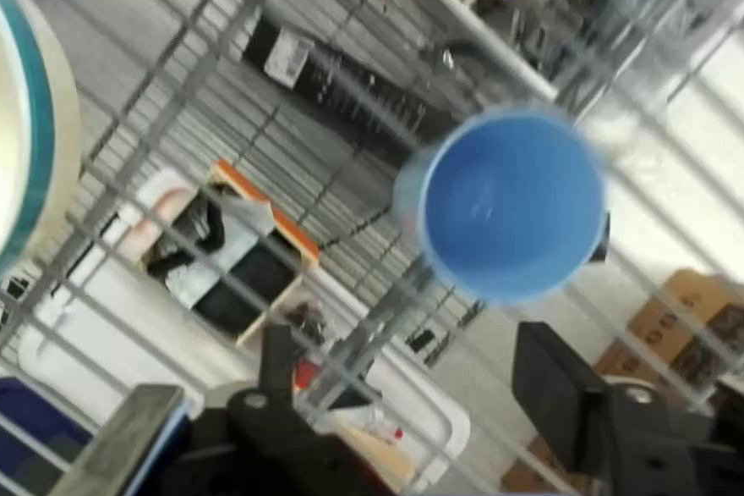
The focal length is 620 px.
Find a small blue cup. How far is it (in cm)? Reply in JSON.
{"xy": [515, 211], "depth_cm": 18.7}
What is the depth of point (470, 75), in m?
0.685
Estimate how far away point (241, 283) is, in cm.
59.6
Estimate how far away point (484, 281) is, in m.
0.185
